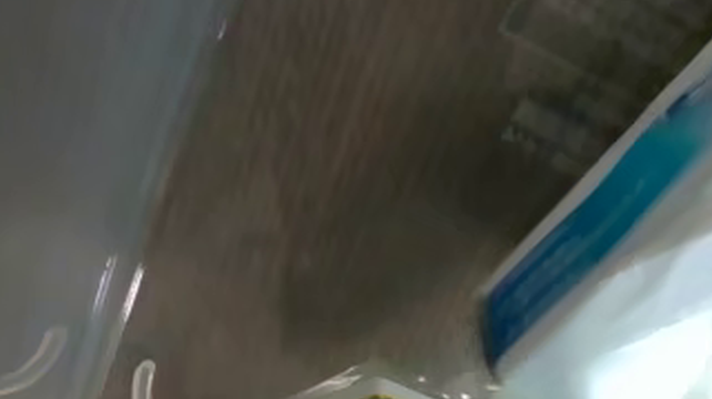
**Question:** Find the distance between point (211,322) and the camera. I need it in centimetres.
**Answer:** approx. 11.5 cm

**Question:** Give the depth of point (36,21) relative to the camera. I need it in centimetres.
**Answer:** approx. 10.0 cm

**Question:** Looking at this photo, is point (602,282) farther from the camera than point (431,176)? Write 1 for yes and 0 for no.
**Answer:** 0

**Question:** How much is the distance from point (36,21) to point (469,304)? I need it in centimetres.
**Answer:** approx. 7.3 cm

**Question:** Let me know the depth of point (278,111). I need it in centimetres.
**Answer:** approx. 10.2 cm

